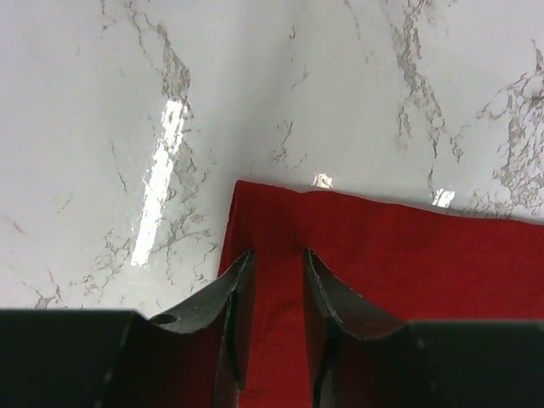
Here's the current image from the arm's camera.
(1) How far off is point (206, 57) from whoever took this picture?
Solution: About 12.5 centimeters.
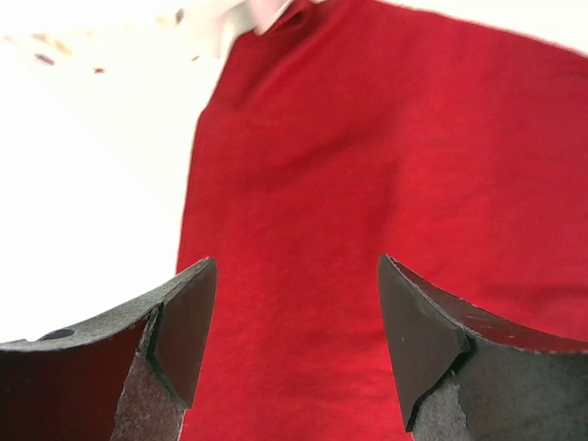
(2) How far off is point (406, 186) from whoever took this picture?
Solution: About 32.9 centimeters.
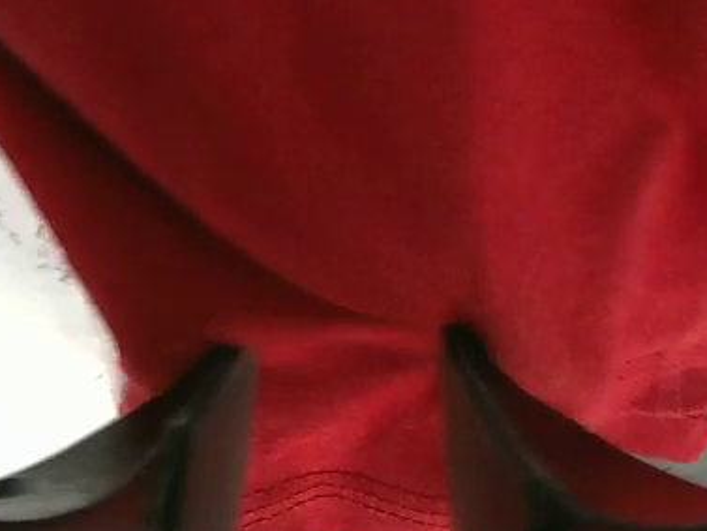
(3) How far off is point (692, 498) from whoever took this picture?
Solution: About 6.8 centimeters.
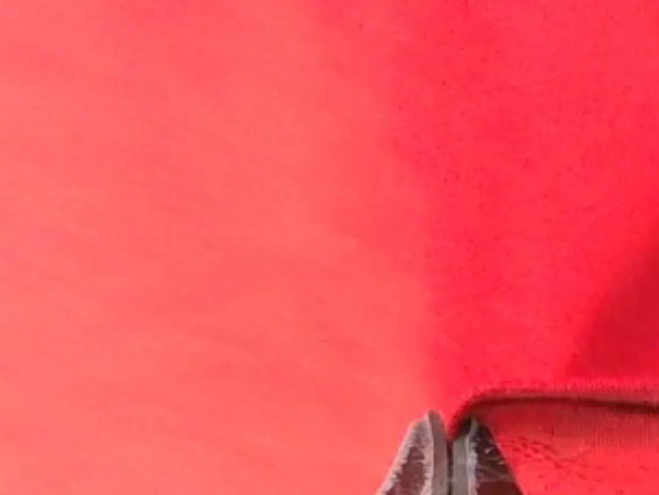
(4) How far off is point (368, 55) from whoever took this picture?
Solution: About 19.7 centimeters.
